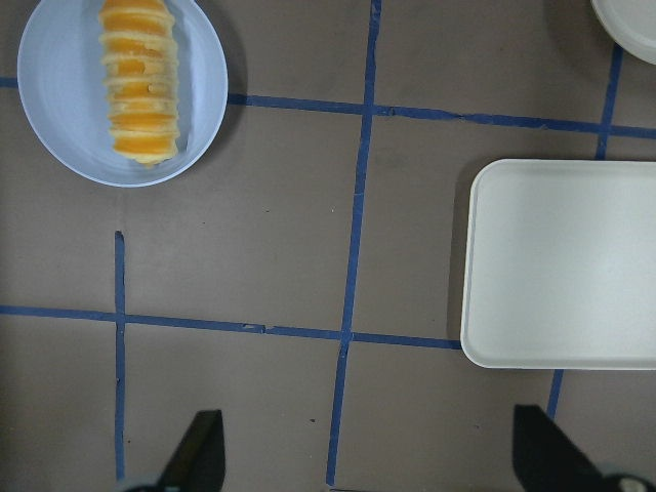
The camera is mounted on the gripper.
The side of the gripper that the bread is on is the left.
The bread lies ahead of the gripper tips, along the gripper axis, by 0.283 m.
